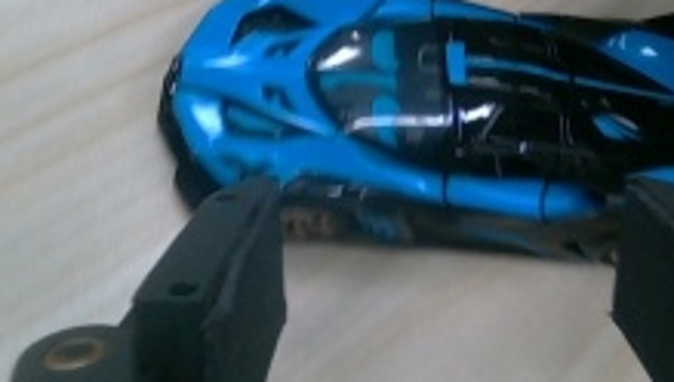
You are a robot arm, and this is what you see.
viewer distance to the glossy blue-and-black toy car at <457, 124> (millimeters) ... 147
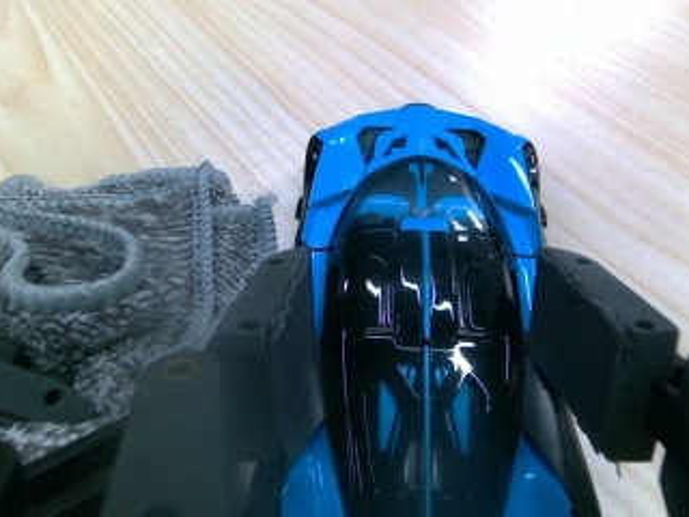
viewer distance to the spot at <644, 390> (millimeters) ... 65
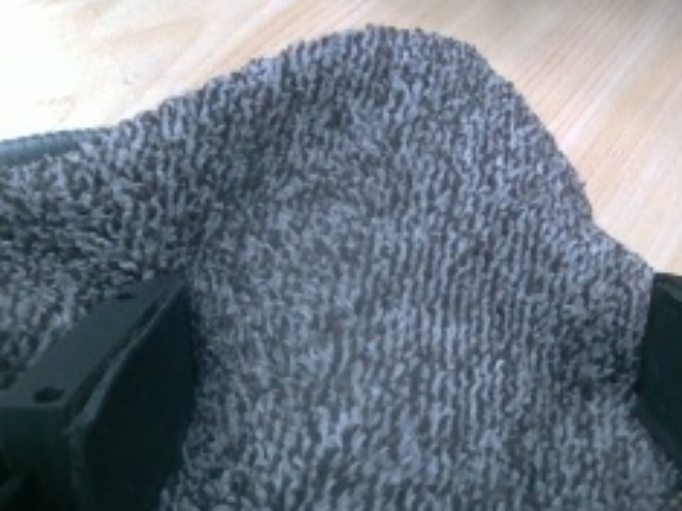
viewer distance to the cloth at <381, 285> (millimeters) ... 99
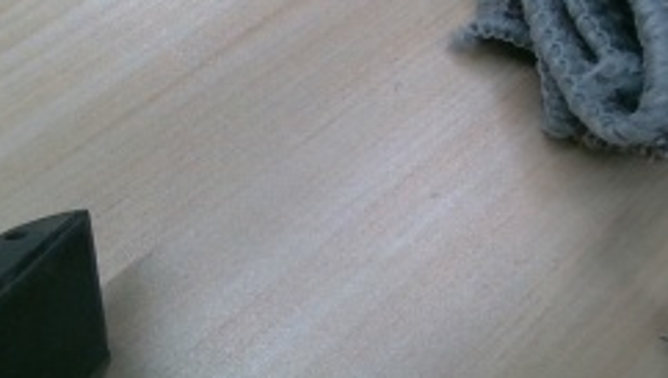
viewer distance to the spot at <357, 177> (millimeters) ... 110
